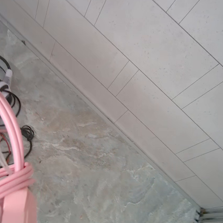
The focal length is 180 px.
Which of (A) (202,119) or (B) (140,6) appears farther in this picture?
(A) (202,119)

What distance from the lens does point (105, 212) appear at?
484 mm

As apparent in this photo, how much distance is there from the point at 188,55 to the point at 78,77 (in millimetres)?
347

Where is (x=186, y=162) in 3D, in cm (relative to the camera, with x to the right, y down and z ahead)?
(24.4, 16.6, 64.8)

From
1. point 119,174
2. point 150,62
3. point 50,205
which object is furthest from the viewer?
point 119,174

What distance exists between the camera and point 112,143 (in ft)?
2.04

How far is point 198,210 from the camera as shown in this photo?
701 millimetres

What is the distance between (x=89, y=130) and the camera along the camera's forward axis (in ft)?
1.95

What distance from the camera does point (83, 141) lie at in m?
0.56

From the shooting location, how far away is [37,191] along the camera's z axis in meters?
0.41

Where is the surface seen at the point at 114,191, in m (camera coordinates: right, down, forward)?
(0.006, 0.230, 0.533)

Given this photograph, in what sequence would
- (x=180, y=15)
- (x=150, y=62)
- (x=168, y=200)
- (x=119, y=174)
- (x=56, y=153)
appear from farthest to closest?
(x=168, y=200) → (x=119, y=174) → (x=150, y=62) → (x=56, y=153) → (x=180, y=15)

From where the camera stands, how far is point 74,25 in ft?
1.88

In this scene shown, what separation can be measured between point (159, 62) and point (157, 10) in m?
0.11

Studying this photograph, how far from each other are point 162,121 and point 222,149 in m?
0.17

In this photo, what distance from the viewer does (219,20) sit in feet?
1.44

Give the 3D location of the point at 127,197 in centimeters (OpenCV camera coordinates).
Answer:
(4.7, 25.2, 54.6)

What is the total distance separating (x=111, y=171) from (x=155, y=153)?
203 millimetres

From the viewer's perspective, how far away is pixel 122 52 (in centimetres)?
55.4

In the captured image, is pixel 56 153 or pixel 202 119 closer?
pixel 56 153

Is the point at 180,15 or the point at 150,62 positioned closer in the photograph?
the point at 180,15

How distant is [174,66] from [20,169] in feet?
1.56

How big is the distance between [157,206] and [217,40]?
453 mm
